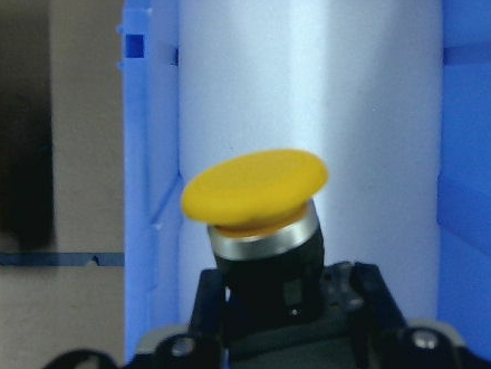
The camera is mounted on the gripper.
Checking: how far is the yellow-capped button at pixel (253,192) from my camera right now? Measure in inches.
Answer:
5.5
